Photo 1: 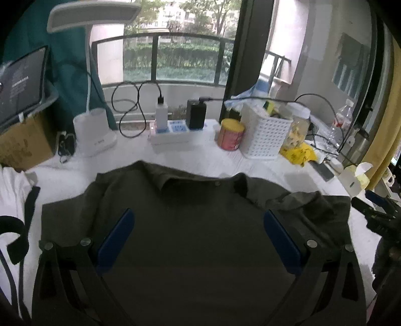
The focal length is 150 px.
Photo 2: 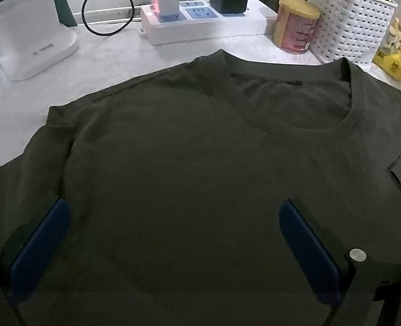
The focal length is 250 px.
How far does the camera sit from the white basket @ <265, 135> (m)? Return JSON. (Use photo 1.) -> {"estimate_m": 0.310}
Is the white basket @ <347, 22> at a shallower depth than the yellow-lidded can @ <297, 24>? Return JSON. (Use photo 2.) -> {"estimate": true}
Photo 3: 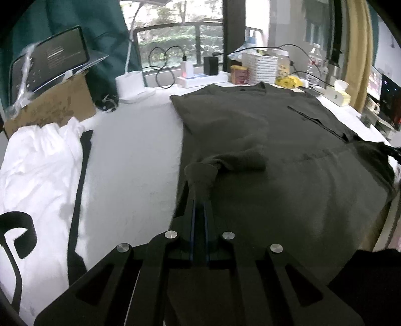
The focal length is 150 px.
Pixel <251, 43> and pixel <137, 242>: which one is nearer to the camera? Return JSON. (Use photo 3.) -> {"estimate": "pixel <137, 242>"}
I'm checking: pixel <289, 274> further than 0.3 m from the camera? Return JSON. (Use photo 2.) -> {"estimate": false}
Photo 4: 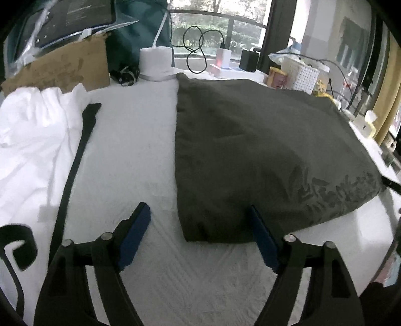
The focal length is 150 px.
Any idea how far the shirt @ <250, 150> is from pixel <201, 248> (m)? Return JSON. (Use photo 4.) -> {"estimate_m": 0.109}
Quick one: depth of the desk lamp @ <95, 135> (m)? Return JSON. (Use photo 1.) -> {"estimate_m": 0.306}
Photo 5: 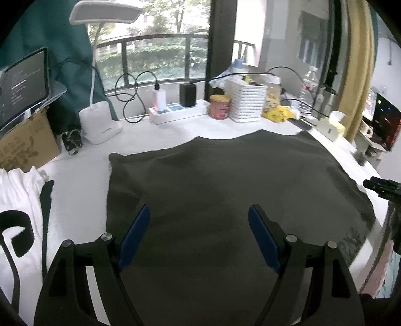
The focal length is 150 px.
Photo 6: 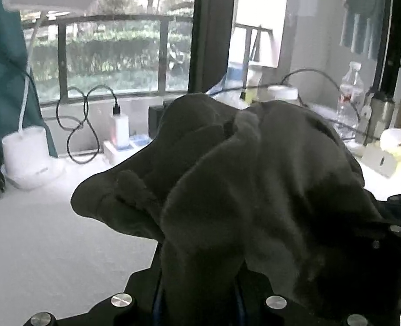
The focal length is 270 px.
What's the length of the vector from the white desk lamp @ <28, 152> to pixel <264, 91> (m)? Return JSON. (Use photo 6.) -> {"estimate_m": 0.468}
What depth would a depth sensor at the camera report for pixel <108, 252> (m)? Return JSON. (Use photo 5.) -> {"estimate_m": 0.058}
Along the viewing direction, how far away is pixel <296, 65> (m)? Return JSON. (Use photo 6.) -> {"estimate_m": 0.706}
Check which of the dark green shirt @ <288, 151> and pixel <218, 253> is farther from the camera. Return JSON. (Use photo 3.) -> {"estimate": "dark green shirt @ <288, 151>"}
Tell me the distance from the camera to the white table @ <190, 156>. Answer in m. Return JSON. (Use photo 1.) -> {"estimate_m": 0.337}
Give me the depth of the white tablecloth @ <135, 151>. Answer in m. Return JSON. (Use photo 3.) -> {"estimate_m": 0.225}
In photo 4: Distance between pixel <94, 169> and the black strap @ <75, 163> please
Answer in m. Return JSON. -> {"estimate_m": 0.029}
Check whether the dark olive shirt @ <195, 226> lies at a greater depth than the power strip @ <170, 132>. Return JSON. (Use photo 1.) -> {"estimate": false}
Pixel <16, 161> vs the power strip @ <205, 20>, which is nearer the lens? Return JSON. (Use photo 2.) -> {"estimate": "pixel <16, 161>"}
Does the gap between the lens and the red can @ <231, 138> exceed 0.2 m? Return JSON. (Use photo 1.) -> {"estimate": true}
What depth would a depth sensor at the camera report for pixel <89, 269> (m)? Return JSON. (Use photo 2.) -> {"estimate_m": 0.134}
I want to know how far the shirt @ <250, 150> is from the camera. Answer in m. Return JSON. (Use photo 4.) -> {"estimate_m": 0.157}
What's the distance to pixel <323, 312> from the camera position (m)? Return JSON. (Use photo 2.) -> {"estimate_m": 0.134}
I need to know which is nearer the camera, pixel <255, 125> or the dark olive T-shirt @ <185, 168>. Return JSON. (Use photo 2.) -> {"estimate": "dark olive T-shirt @ <185, 168>"}
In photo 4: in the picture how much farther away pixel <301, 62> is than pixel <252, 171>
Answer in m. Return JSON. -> {"estimate_m": 0.149}
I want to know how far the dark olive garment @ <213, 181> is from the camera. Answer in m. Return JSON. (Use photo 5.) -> {"estimate_m": 0.248}
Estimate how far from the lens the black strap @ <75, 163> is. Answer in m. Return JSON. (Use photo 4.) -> {"estimate_m": 0.131}
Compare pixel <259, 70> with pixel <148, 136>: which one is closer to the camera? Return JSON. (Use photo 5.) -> {"estimate": "pixel <148, 136>"}
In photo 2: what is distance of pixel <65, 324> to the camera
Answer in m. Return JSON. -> {"estimate_m": 0.112}
